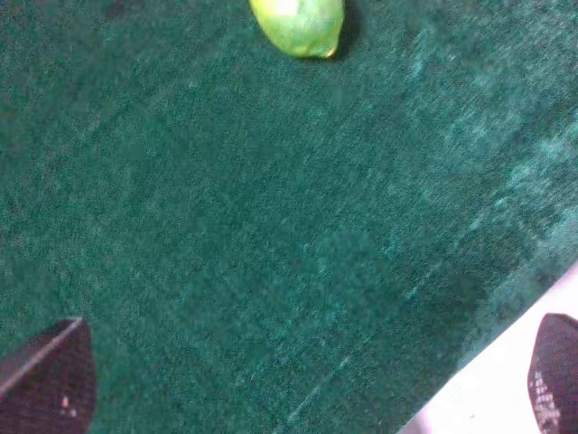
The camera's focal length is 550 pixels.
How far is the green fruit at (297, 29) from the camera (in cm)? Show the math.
Real size ≈ 6.0 cm
Edges: (261, 29), (340, 29)
Size in the image = 340 − 261 = 79 px
Distance from the camera = focal length × real size / size in the image = 550 × 6.0 / 79 = 41.8 cm
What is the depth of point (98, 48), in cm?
44.4
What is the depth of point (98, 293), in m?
0.410
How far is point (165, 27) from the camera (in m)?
0.445
